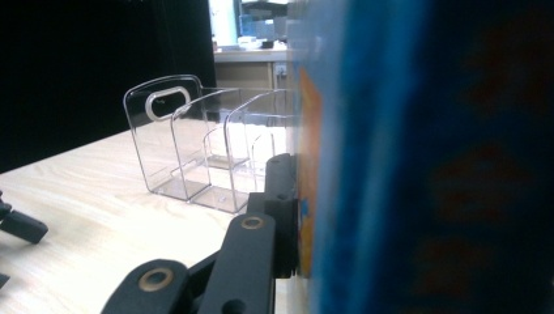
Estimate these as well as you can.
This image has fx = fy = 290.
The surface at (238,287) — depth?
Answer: Roughly 60 mm
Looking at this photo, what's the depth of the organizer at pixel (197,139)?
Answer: Roughly 380 mm
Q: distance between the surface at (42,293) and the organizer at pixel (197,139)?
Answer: Roughly 221 mm
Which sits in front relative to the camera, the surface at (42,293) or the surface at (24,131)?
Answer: The surface at (42,293)
